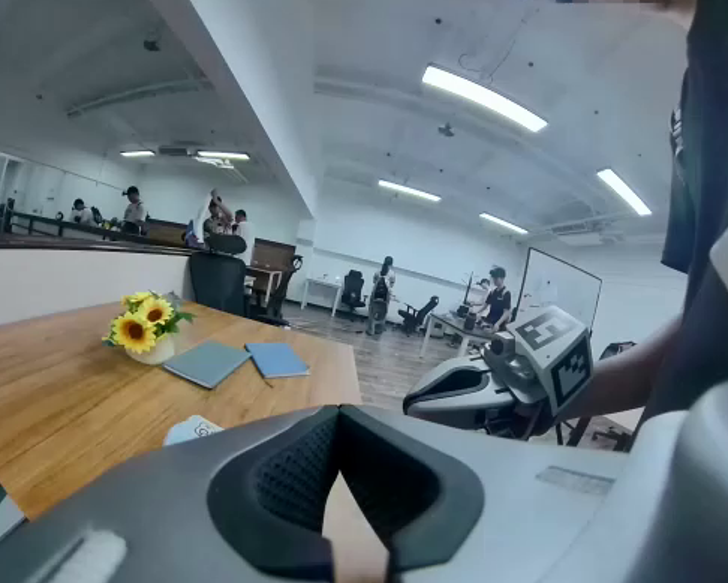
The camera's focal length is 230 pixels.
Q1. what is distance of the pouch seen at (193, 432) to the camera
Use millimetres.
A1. 226

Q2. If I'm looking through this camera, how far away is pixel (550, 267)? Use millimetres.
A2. 1896

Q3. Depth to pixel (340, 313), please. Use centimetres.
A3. 545.2

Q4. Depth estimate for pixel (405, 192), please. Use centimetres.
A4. 520.0

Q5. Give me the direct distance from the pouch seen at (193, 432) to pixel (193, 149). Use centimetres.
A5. 535.7

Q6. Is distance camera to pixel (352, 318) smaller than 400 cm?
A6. no

